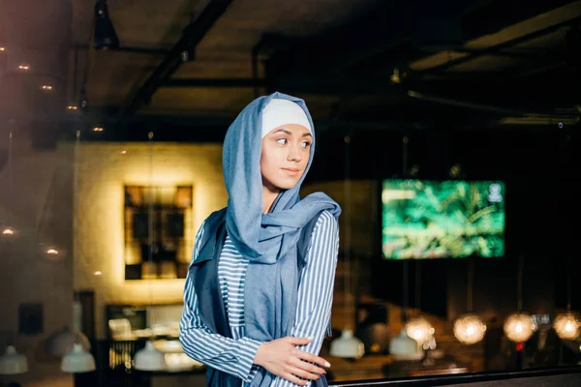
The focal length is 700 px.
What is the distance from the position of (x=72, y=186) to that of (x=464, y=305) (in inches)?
171

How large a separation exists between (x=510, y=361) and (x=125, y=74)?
4.61 meters

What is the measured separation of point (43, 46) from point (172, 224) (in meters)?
1.75

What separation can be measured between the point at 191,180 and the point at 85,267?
1016mm

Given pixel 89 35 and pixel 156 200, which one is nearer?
pixel 89 35

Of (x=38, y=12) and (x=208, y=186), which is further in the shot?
(x=208, y=186)

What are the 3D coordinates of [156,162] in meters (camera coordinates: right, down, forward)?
(-1.04, -0.24, 5.43)

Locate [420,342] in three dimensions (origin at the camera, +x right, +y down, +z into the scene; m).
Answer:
(1.23, 1.41, 6.58)

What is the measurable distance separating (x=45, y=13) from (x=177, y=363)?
2.93 m

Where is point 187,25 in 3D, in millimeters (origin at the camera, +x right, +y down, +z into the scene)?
(-666, -1085, 4508)

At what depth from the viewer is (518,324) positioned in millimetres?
6645

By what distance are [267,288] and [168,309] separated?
4.09 metres

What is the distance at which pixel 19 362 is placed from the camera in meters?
4.88

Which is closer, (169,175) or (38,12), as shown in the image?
(38,12)

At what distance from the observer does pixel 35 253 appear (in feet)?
15.9

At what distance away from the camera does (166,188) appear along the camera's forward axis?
18.1 feet

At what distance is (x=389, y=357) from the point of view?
21.5 ft

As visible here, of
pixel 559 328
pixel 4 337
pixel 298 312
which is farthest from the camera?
pixel 559 328

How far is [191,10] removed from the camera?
4277 millimetres

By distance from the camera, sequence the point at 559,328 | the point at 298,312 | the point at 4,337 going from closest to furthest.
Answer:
the point at 298,312 < the point at 4,337 < the point at 559,328

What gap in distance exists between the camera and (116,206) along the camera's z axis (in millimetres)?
5301

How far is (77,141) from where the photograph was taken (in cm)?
503

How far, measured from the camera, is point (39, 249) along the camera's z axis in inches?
191
